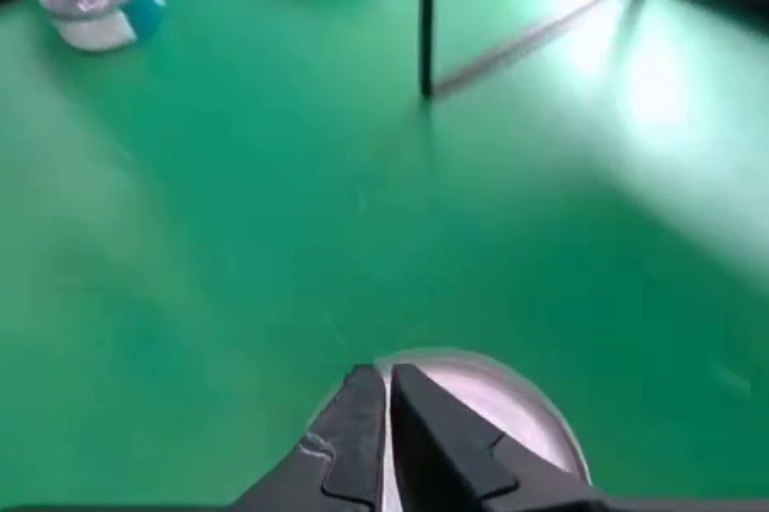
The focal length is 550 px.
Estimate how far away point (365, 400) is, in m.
0.086
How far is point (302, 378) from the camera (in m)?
0.253
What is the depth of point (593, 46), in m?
0.351
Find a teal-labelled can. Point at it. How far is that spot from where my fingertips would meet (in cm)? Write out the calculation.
Where the fingertips would meet: at (396, 393), depth ≈ 10.9 cm
Teal-labelled can: at (90, 31), depth ≈ 40.4 cm
Ahead = object depth - fingertip depth = 40.4 - 10.9 = 29.5 cm
Right of the fingertips ≈ -19.9 cm
Down from the fingertips ≈ -21.8 cm
Straight-line distance = √(ahead² + right² + down²) = √(29.5² + (-19.9)² + (-21.8)²) = 41.7 cm
